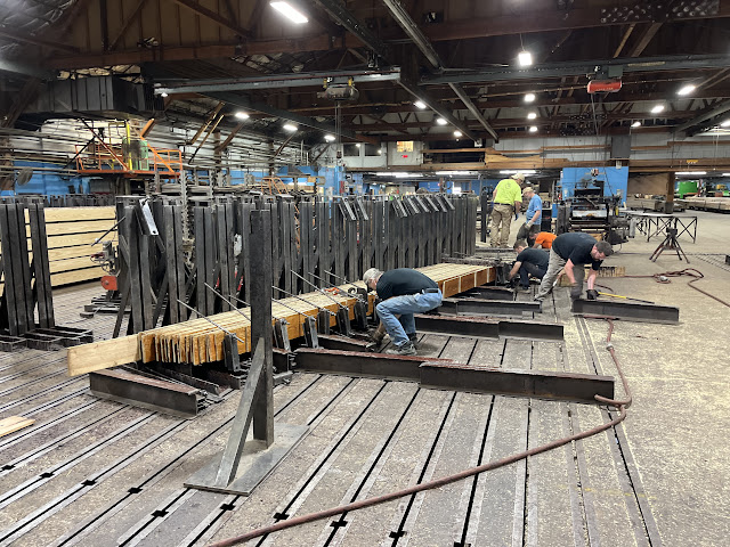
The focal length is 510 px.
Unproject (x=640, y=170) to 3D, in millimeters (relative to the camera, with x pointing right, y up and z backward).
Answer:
(12410, 4651, -22969)

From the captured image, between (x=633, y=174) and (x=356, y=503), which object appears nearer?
(x=356, y=503)

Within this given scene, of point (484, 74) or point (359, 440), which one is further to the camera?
point (484, 74)

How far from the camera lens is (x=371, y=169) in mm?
26844

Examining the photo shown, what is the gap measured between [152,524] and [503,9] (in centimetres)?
881

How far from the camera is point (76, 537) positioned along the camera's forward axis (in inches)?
103

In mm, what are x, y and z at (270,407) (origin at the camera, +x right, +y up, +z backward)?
(-644, -917, -3488)

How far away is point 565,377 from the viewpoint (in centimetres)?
435

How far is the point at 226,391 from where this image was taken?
458 cm

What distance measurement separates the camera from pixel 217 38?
32.1ft

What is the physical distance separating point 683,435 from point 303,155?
24.3 metres

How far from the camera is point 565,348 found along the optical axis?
593 cm

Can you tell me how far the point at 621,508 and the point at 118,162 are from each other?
1511cm

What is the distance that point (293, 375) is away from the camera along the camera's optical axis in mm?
5012

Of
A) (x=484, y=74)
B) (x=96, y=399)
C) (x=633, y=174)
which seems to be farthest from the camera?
(x=633, y=174)

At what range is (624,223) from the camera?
13.8 metres

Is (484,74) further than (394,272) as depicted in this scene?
Yes

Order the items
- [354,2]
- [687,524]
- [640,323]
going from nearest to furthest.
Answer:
1. [687,524]
2. [640,323]
3. [354,2]

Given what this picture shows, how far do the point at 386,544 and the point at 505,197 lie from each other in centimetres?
1046

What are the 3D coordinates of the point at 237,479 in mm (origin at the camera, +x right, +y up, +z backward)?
(-776, -1256, -3111)

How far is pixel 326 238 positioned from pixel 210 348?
271cm

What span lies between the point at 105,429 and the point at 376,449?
208cm

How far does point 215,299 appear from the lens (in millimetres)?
5566
